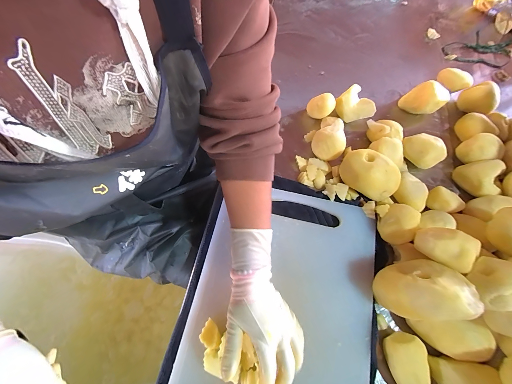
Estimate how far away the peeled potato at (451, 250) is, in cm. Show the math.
Endpoints: (416, 231), (476, 259)
Physical span ≈ 9.5 cm
Span in pixels = √((476 − 416)² + (259 − 231)²) = 66 px
Focal length ≈ 230 px
Depth = focal length × physical span ÷ span in pixels = 230 × 9.5 ÷ 66 = 33.1 cm
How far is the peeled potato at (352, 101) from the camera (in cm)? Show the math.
Endpoints: (347, 88), (371, 117)
Physical span ≈ 7.9 cm
Span in pixels = √((371 − 347)² + (117 − 88)²) = 38 px
Depth = focal length × physical span ÷ span in pixels = 230 × 7.9 ÷ 38 = 47.8 cm
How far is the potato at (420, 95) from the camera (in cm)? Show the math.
Endpoints: (404, 111), (441, 84)
Physical span ≈ 9.8 cm
Span in pixels = √((441 − 404)² + (111 − 84)²) = 46 px
Depth = focal length × physical span ÷ span in pixels = 230 × 9.8 ÷ 46 = 49.0 cm
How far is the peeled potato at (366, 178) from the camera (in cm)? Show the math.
Endpoints: (343, 157), (398, 189)
Physical span ≈ 11.4 cm
Span in pixels = √((398 − 343)² + (189 − 157)²) = 64 px
Depth = focal length × physical span ÷ span in pixels = 230 × 11.4 ÷ 64 = 41.0 cm
